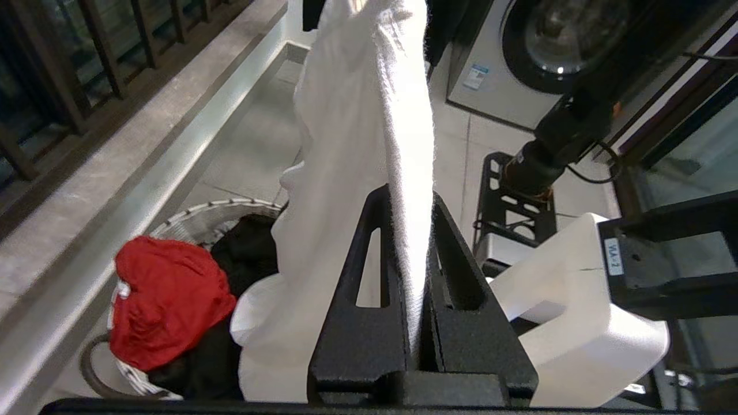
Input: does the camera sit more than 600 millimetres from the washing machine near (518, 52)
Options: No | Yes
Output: Yes
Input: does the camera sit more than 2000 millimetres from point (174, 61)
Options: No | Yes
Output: No
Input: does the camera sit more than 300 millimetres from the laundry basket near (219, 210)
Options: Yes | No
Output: Yes
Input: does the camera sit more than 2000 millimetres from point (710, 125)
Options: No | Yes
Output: No
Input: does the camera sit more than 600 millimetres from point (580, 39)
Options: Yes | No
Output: Yes
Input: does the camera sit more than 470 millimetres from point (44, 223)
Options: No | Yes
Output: Yes
